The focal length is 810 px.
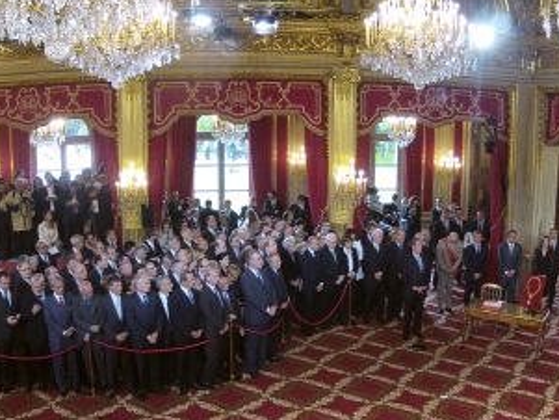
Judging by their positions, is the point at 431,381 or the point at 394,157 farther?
the point at 394,157

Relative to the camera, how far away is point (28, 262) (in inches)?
403

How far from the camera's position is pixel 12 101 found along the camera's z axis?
13.9 metres

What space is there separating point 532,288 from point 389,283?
6.71 ft

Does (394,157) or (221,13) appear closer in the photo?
(221,13)

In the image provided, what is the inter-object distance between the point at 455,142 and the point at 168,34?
12.9 metres

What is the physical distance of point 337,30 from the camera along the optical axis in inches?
530

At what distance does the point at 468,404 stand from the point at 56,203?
886 cm

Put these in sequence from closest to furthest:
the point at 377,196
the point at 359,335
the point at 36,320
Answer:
the point at 36,320 → the point at 359,335 → the point at 377,196

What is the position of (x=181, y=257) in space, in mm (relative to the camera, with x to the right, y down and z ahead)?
(-1332, 642, 10890)

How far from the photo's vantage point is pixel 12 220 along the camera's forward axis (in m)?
15.1

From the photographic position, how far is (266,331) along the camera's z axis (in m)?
10.1

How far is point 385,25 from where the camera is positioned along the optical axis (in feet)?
33.8

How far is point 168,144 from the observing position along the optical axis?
58.1 ft

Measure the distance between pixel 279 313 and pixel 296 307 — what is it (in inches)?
52.6

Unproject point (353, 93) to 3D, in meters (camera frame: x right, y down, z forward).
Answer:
(1.24, -1.94, 13.81)

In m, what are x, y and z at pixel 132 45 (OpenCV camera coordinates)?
(-1.34, -1.49, 7.41)

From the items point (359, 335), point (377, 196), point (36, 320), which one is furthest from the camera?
point (377, 196)

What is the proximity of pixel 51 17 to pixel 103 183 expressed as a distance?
9955 mm

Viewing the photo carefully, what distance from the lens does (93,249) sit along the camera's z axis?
11902 millimetres

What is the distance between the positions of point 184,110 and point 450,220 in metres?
5.12

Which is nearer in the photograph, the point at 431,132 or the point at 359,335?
the point at 359,335

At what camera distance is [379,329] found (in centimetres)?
1212
